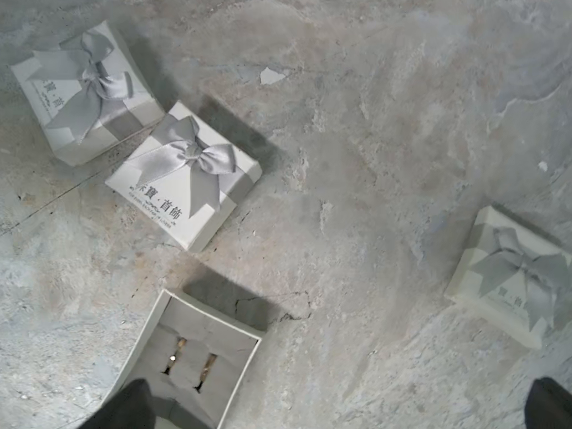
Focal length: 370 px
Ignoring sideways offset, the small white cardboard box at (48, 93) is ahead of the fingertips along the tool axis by 196 millimeters.
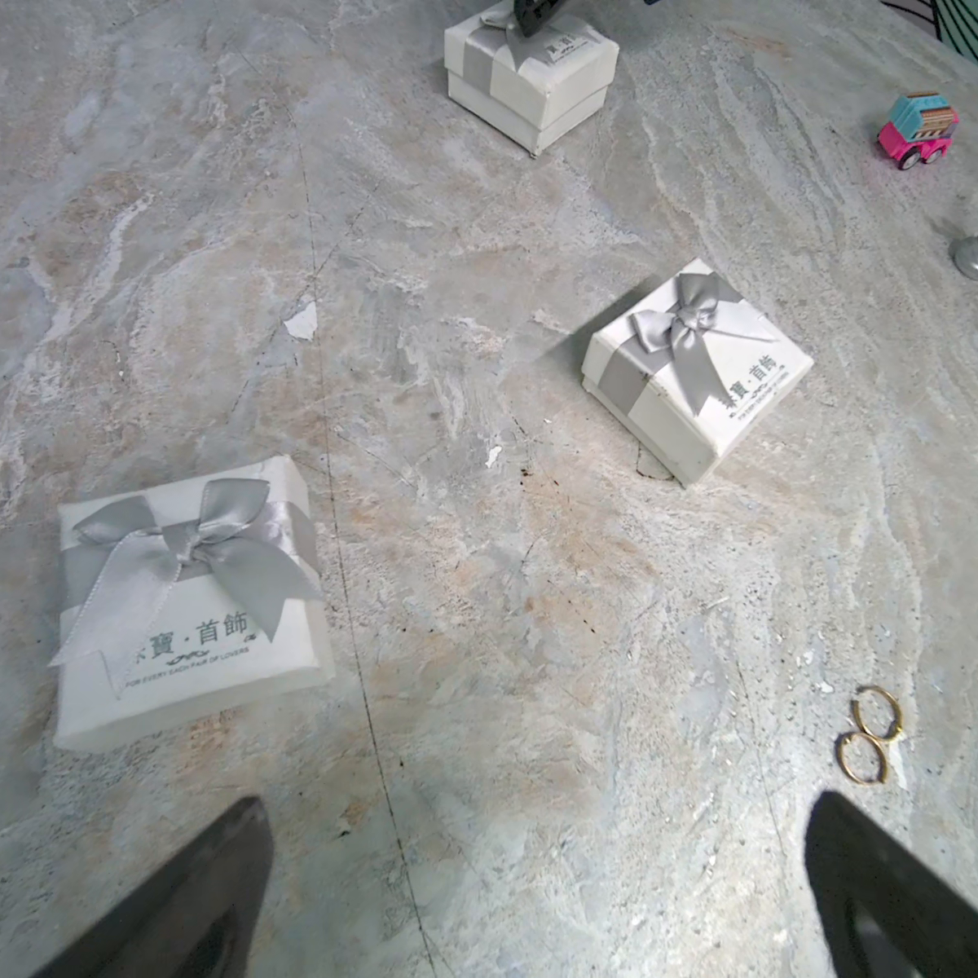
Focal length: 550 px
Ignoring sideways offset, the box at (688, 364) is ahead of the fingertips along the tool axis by 175 millimeters.
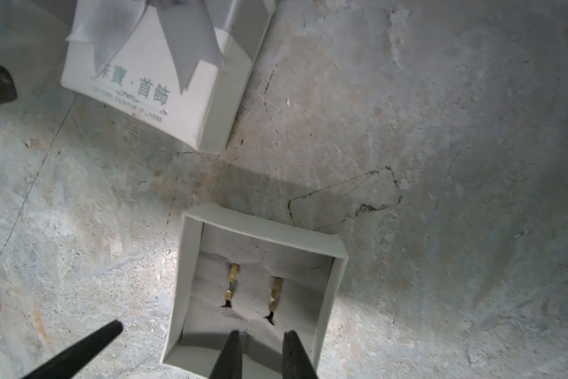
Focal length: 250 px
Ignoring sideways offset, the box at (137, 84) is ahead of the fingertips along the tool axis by 49 millimeters.
